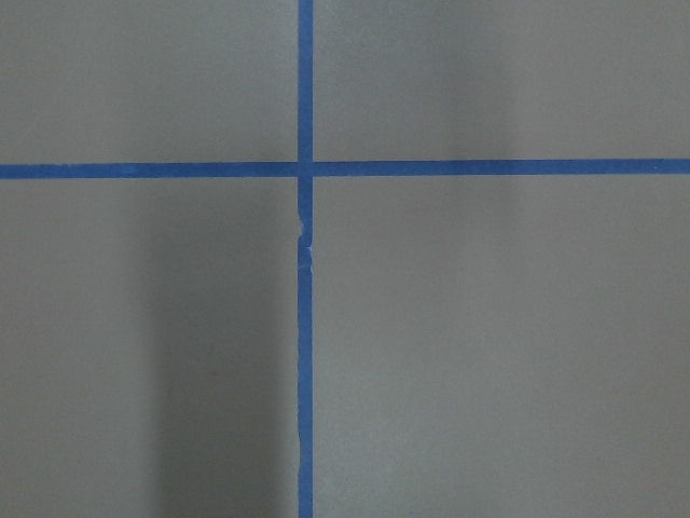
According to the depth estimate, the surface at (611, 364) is 33.8 cm from the camera.
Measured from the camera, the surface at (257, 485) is 34.5 cm away.
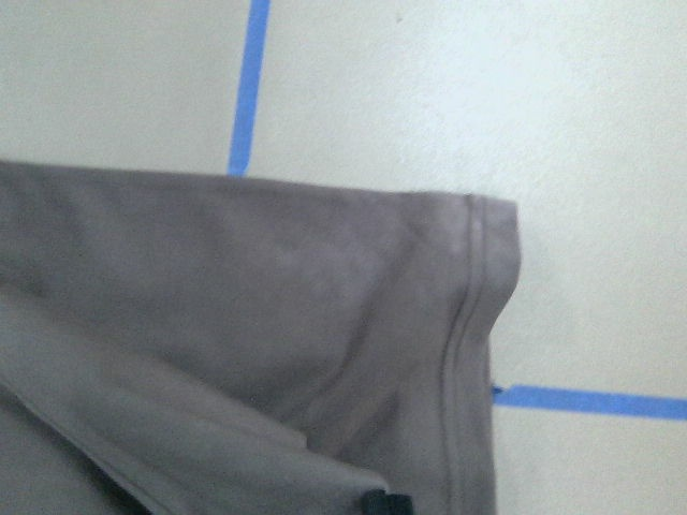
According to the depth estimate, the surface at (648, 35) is 27.7 cm from the camera.
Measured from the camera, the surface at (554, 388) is 23.0 cm away.
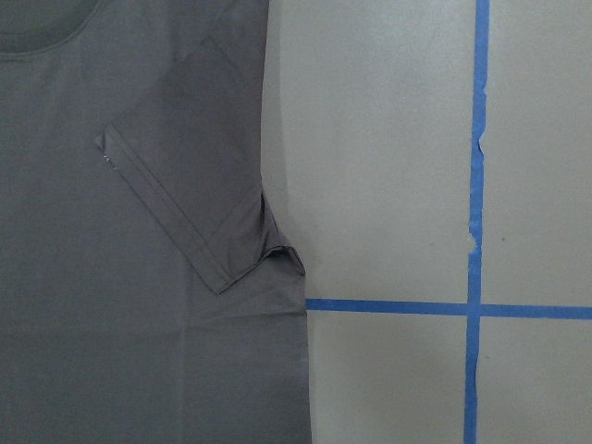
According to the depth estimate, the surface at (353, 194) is 35.2 cm from the camera.
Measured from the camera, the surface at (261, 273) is 36.1 cm away.
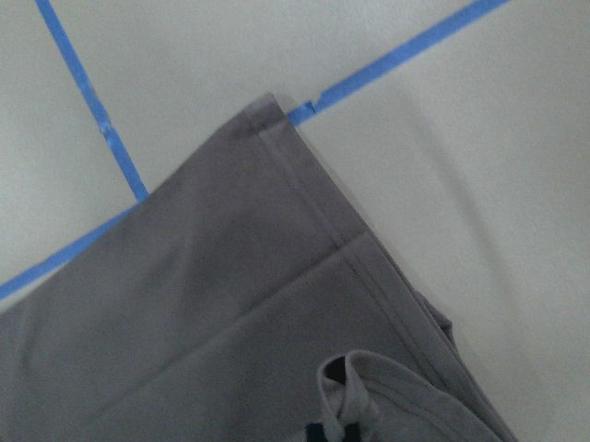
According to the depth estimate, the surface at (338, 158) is 25.9 cm from the camera.
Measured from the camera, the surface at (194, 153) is 27.8 cm away.
